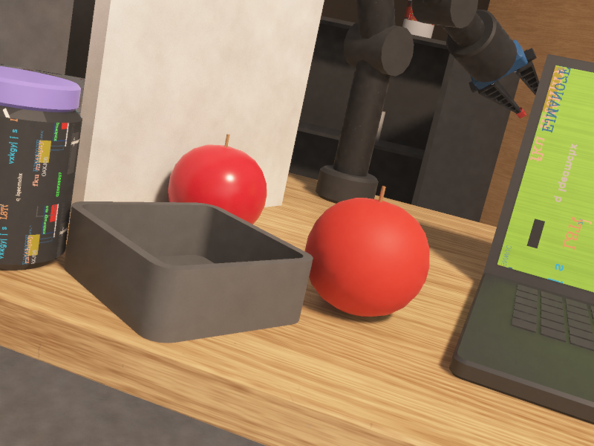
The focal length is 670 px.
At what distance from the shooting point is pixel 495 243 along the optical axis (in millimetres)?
572

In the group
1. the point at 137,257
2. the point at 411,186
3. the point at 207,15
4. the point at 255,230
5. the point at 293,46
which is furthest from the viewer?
the point at 411,186

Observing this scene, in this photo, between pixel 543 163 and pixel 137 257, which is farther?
pixel 543 163

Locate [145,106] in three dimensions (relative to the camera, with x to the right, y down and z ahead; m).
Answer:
(-0.116, -0.089, 0.513)

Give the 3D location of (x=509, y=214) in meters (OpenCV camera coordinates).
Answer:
(0.181, -0.007, 0.572)

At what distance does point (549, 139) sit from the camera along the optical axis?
0.57 metres

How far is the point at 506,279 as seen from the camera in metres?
0.56

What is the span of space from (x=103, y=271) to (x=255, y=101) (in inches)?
11.52

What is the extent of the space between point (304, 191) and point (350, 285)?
41.4 centimetres

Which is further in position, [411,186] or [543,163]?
[411,186]

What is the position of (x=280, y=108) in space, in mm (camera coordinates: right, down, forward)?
(-16, -112, 659)

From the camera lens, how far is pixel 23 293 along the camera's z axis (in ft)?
1.21

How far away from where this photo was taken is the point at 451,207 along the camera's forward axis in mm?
1716

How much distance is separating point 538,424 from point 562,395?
0.084ft

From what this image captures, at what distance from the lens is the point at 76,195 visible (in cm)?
49.6

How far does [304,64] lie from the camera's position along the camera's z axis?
671mm

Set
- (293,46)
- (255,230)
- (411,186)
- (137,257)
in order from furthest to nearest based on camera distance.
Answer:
(411,186) → (293,46) → (255,230) → (137,257)

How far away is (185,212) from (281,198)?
252mm

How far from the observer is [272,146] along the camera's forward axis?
2.194ft

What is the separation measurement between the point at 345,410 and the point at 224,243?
18.1cm

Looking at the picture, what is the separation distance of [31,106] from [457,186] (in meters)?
1.44

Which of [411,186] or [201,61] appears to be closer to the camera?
[201,61]

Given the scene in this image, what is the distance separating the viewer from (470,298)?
53.1cm
